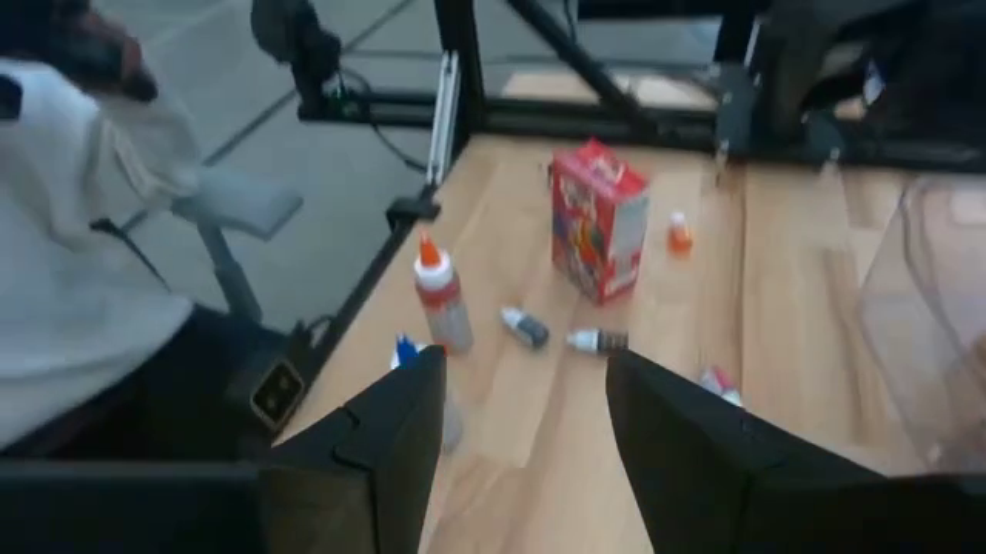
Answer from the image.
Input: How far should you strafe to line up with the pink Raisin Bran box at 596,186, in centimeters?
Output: Roughly 6.9 cm to the right for the pink Raisin Bran box at 596,186.
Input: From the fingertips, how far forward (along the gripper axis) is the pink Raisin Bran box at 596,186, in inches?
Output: I'd say 10.9 in.
